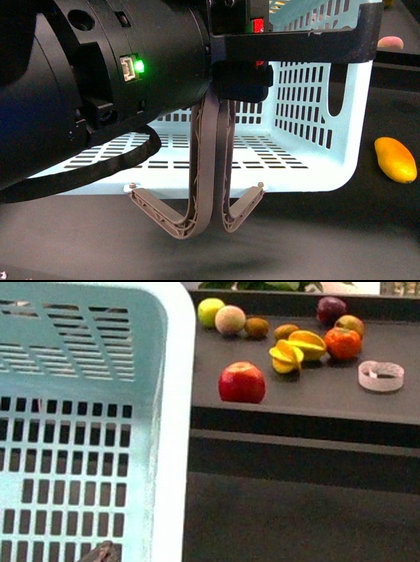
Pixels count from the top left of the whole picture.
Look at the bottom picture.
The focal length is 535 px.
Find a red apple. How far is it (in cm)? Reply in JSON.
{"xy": [244, 383], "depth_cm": 104.4}
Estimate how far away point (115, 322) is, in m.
0.33
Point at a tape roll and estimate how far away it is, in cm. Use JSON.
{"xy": [383, 377], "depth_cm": 114.9}
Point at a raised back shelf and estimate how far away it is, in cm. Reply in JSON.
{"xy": [416, 392], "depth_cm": 112.1}
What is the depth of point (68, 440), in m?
0.48
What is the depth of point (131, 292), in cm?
29.7
